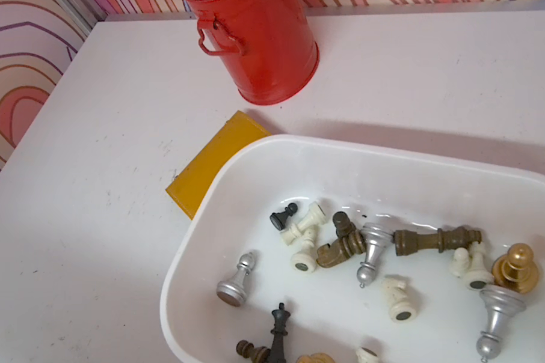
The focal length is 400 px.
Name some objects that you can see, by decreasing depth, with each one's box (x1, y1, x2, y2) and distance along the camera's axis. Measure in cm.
- yellow box: [167, 111, 271, 218]; 38.8 cm
- white chess piece: [281, 203, 328, 245]; 33.1 cm
- silver chess piece: [217, 252, 256, 307]; 31.9 cm
- white chess piece: [291, 225, 319, 273]; 31.2 cm
- brown chess piece: [316, 226, 366, 268]; 30.5 cm
- brown chess piece: [393, 226, 482, 256]; 28.4 cm
- white chess piece: [381, 276, 417, 322]; 26.8 cm
- white chess piece: [463, 242, 494, 290]; 25.7 cm
- gold chess piece: [491, 243, 540, 294]; 24.9 cm

